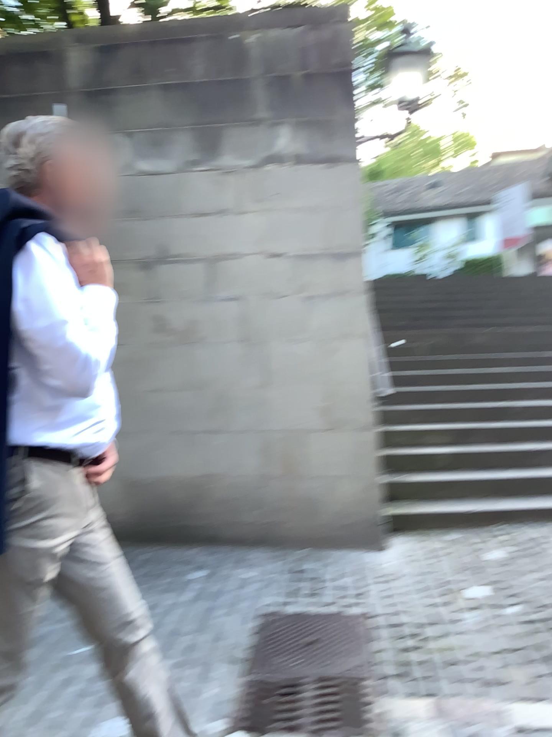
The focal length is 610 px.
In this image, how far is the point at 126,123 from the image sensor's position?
4105mm

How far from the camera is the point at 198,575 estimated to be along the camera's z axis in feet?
11.2

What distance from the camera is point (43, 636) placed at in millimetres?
2754

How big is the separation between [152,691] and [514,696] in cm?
142

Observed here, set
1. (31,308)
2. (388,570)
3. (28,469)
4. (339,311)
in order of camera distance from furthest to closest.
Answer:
(339,311) > (388,570) > (28,469) > (31,308)

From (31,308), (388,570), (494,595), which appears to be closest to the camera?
(31,308)

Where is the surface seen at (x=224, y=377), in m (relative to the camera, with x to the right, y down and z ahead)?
(-0.33, 0.11, 4.00)

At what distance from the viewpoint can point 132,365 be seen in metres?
4.09

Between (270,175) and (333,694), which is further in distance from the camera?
(270,175)

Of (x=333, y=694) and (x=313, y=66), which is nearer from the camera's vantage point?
(x=333, y=694)

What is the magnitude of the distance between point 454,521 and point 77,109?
151 inches

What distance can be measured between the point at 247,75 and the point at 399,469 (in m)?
3.07

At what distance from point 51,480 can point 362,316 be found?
109 inches

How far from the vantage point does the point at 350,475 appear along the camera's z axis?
3879 millimetres

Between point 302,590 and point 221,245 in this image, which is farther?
point 221,245

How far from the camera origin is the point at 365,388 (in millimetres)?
3896

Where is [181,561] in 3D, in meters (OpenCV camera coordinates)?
(-0.55, 1.19, 3.61)

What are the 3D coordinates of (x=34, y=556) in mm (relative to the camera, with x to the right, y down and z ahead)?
(-533, 432, 1354)

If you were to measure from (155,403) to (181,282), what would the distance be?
0.82 meters

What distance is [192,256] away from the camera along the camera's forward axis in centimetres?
405

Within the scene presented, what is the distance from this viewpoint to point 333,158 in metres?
3.97

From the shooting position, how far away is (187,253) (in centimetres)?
405

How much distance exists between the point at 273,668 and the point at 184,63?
12.0ft
